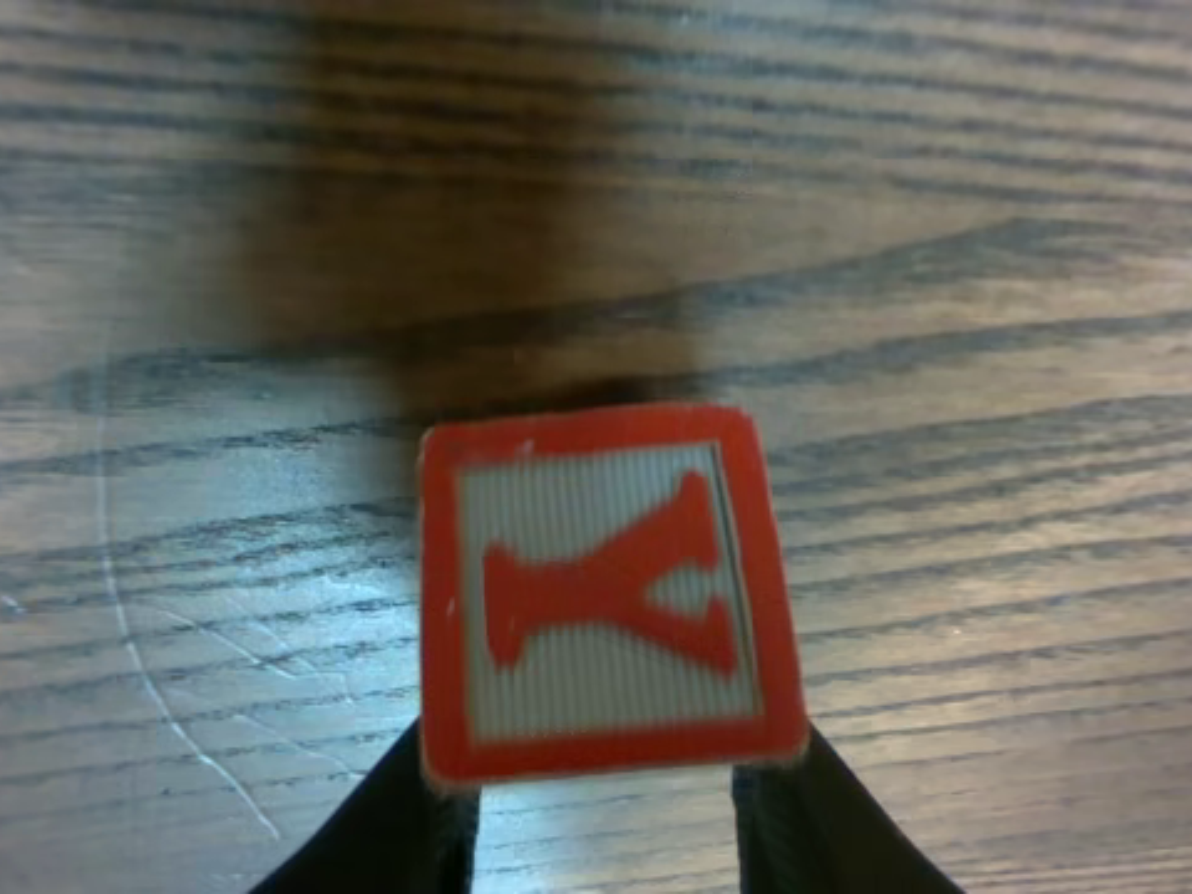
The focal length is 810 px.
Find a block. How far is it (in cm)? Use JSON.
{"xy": [607, 619], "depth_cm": 6.7}
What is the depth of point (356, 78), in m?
0.072
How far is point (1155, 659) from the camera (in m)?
0.127
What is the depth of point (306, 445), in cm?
9.0
